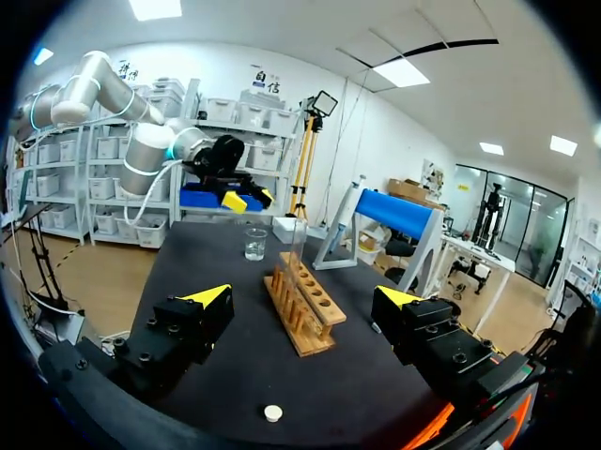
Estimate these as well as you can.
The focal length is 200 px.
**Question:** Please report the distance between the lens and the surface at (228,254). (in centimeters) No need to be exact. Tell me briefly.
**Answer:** Seen from the camera, the surface at (228,254) lies at a depth of 58 cm.

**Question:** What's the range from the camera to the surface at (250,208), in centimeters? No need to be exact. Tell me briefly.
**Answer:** The surface at (250,208) sits 191 cm from the camera.

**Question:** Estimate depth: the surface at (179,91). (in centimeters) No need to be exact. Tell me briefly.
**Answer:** The surface at (179,91) lies at roughly 144 cm from the camera.

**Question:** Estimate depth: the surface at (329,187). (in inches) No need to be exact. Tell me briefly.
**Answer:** Along the camera's viewing axis, the surface at (329,187) is 114 in out.

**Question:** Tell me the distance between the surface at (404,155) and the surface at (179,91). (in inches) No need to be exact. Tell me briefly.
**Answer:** The distance of the surface at (404,155) from the surface at (179,91) is about 151 in.

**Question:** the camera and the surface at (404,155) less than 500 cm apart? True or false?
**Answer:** true

